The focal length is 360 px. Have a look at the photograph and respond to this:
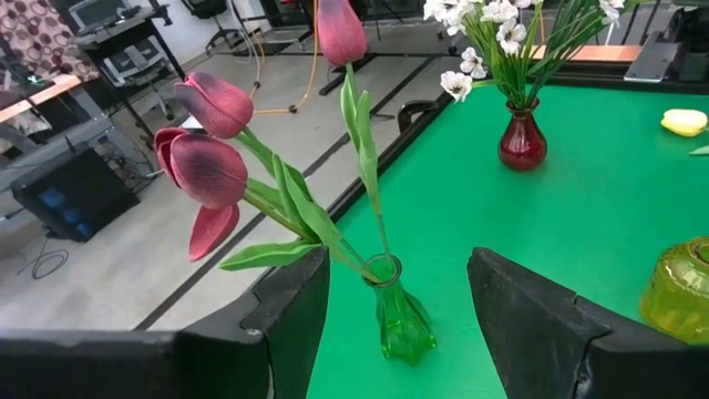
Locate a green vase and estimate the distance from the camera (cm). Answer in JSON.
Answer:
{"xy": [401, 321], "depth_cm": 34.4}

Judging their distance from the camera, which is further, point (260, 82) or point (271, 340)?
point (260, 82)

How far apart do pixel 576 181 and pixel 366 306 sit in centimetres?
33.3

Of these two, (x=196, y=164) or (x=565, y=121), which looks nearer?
(x=196, y=164)

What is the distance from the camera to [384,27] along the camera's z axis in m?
3.614

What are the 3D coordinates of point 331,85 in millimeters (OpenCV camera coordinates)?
(-210, -934, 2861)

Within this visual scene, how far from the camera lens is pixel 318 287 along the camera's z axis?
9.2 centimetres

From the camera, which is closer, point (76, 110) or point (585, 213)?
point (585, 213)

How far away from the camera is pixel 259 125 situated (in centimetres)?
270.1

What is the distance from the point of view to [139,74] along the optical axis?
300.6 centimetres

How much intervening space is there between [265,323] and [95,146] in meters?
2.872

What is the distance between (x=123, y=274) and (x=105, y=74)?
1.831 metres

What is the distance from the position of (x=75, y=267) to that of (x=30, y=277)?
0.341 m

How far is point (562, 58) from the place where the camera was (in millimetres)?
398

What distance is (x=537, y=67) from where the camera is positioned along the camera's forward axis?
0.408 meters

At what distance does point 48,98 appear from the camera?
2.078 metres

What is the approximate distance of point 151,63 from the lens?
302.8 cm

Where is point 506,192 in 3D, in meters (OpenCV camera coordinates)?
(0.213, -0.015, 0.511)
